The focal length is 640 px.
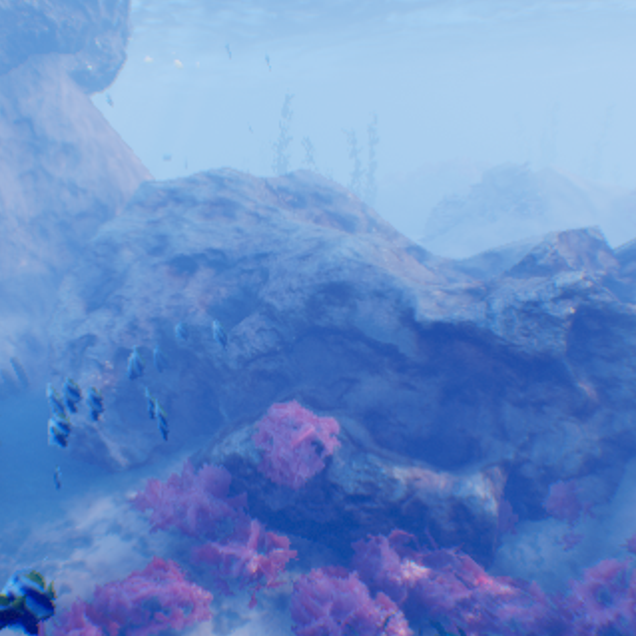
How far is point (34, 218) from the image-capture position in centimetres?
1593

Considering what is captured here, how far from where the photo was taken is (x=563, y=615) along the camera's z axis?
8.02 metres

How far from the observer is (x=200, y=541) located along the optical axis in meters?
8.71

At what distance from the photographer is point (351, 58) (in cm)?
5374

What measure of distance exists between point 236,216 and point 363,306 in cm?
450

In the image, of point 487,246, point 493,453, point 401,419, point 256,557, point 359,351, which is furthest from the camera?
point 487,246

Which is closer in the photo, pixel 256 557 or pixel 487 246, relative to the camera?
pixel 256 557

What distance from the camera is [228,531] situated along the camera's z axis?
30.5 ft

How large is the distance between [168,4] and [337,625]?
2961cm

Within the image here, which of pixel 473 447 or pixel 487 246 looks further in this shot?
pixel 487 246

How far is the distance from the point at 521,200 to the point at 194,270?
19041 millimetres

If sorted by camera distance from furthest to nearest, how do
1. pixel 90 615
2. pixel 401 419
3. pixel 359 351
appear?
pixel 359 351 > pixel 401 419 > pixel 90 615

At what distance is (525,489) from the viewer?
984 centimetres

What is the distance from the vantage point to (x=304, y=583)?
8228mm

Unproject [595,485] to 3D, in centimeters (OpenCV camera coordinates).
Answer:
(399, 244, 958)

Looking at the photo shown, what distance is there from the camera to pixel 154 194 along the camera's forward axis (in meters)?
15.1

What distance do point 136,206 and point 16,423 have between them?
18.8 feet

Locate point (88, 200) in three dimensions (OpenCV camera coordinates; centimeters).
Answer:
(-611, -311, 1650)

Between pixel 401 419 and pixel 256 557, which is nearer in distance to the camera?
pixel 256 557

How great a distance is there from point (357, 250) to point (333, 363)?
2.19m

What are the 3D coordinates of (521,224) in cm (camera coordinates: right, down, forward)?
(870, -406, 2832)

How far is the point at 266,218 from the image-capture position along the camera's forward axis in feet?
46.2

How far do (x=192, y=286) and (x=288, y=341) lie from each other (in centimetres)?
257
